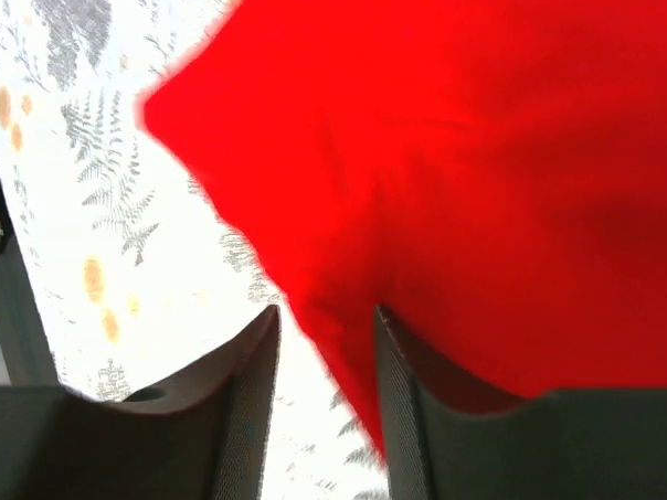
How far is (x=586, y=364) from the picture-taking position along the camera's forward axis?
121 mm

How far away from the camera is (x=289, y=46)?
164mm

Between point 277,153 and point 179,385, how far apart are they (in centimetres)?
11.0

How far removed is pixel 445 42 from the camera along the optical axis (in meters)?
0.132

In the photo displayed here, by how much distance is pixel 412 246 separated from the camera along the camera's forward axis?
145 millimetres

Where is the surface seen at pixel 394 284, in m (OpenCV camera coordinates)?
(0.021, 0.012, 0.150)

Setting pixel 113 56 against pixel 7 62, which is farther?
pixel 7 62

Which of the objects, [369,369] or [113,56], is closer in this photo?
[369,369]

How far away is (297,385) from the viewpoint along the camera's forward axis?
0.704 ft

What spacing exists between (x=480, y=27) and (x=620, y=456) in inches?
4.94

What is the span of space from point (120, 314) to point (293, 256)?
203 mm

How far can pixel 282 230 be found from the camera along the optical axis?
0.172 metres

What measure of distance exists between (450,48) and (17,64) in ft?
1.360

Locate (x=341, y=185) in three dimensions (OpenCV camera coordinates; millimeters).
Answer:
(3, -23, 157)

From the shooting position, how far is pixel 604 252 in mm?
116

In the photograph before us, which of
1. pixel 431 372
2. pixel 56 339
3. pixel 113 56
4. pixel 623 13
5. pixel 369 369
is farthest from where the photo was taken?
pixel 56 339

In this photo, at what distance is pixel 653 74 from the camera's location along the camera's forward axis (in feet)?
0.346

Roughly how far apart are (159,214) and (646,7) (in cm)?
25.2

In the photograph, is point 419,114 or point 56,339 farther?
point 56,339

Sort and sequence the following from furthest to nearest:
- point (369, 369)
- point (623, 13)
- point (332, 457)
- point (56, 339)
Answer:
point (56, 339) > point (332, 457) > point (369, 369) > point (623, 13)

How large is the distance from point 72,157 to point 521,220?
0.338 meters

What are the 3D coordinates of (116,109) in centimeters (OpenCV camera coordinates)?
(-14.7, -9.5, 29.2)

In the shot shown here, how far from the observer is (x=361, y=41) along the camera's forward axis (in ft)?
0.487
